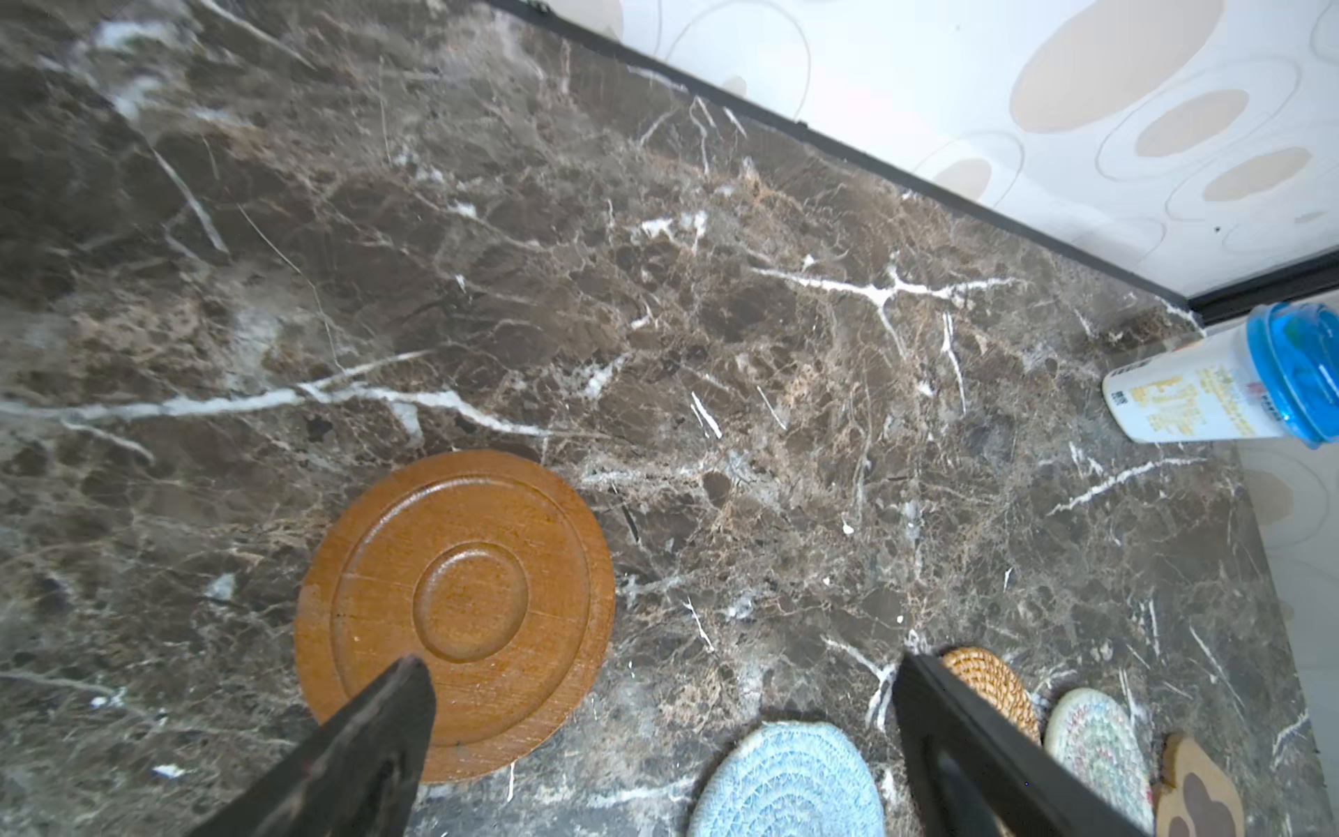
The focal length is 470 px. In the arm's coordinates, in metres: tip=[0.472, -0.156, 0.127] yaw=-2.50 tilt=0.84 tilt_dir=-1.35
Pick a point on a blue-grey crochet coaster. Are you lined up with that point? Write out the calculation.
Blue-grey crochet coaster: pixel (792, 782)
Going straight down, the gripper lands at: (555, 624)
Gap right in the image ≈ 0.112 m
Gap up in the image ≈ -0.069 m
Image right, in the arm's axes = (cos(yaw), sin(yaw)) = (cos(-2.50), sin(-2.50)) = (-0.801, -0.598)
Image up, in the arm's axes = (-sin(yaw), cos(yaw)) = (0.598, -0.801)
Move = gap right × image right + gap up × image up = 0.112 × (-0.801, -0.598) + (-0.069) × (0.598, -0.801) = (-0.131, -0.012) m
Goal = tip + move = (0.472, -0.156) + (-0.131, -0.012) = (0.341, -0.168) m
Length of the move = √((-0.131)² + (-0.012)²) = 0.132 m
Lined up (within 0.02 m)? 0.132 ≥ 0.02, so no
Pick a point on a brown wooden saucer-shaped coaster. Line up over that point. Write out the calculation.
Brown wooden saucer-shaped coaster: pixel (462, 570)
Going straight down, the gripper lands at: (555, 624)
Gap right in the image ≈ -0.036 m
Gap up in the image ≈ 0.019 m
Image right, in the arm's axes = (cos(yaw), sin(yaw)) = (cos(-2.50), sin(-2.50)) = (-0.801, -0.598)
Image up, in the arm's axes = (-sin(yaw), cos(yaw)) = (0.598, -0.801)
Move = gap right × image right + gap up × image up = -0.036 × (-0.801, -0.598) + 0.019 × (0.598, -0.801) = (0.040, 0.006) m
Goal = tip + move = (0.472, -0.156) + (0.040, 0.006) = (0.512, -0.150) m
Length of the move = √(0.040² + 0.006²) = 0.040 m
Lined up already (within 0.02 m)? 0.040 ≥ 0.02, so no
